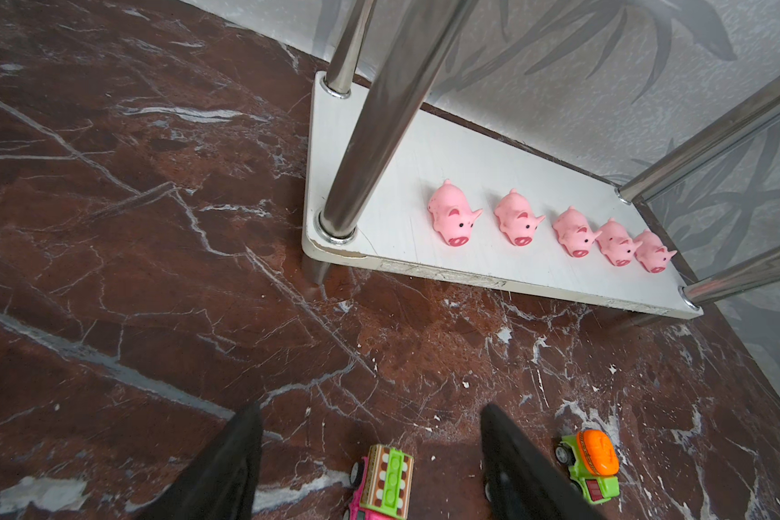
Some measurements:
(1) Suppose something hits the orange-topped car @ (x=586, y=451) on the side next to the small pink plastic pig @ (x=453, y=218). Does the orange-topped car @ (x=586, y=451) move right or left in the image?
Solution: right
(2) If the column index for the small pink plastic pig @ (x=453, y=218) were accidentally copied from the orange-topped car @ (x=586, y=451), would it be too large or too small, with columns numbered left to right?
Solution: too large
